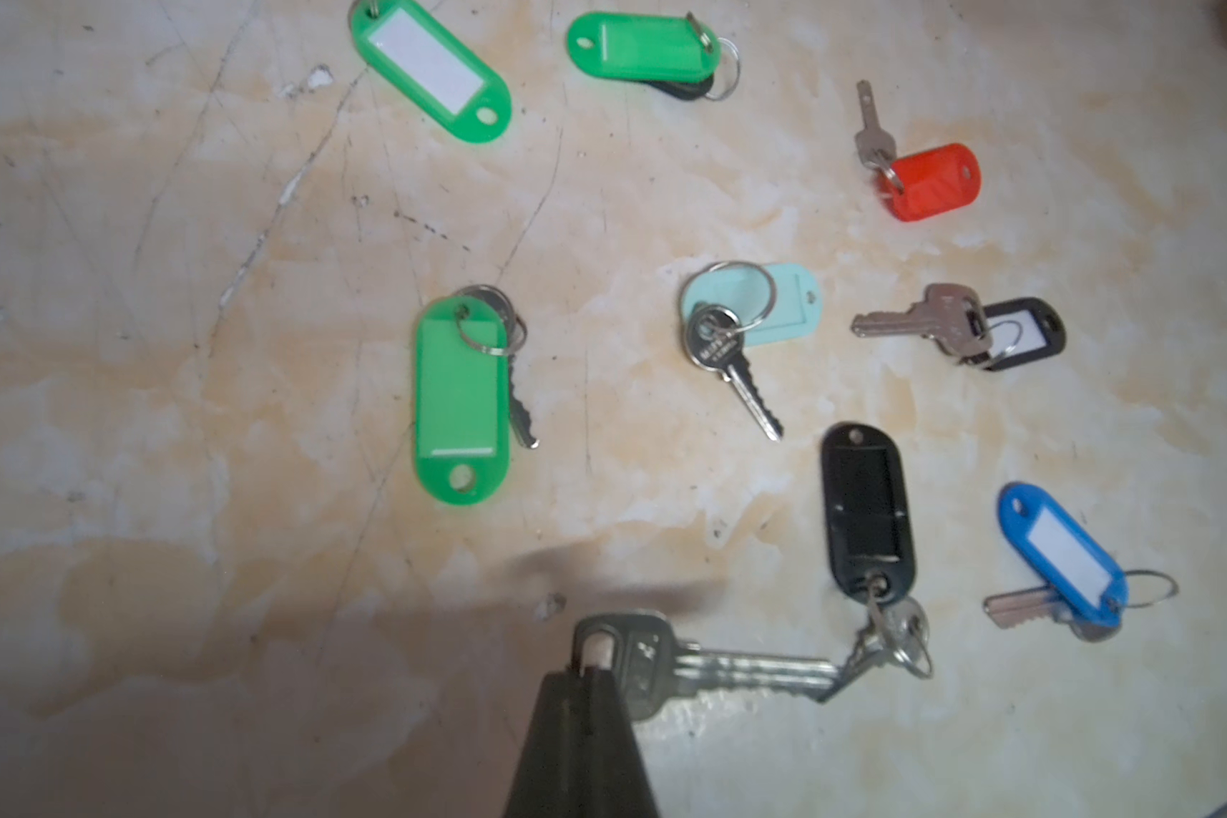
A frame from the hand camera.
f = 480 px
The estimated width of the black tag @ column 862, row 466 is 2.3 cm.
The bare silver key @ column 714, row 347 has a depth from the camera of 14.0 cm.
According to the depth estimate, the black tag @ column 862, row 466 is 14.1 cm from the camera.
